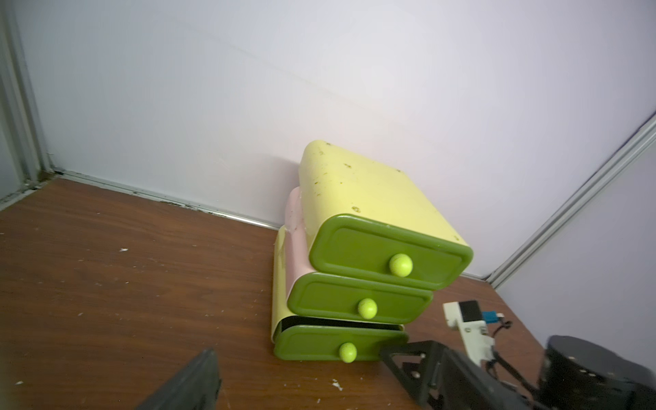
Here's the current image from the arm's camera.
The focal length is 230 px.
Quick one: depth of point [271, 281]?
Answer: 16.2 inches
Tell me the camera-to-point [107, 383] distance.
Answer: 9.2 inches
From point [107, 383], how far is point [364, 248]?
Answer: 11.6 inches
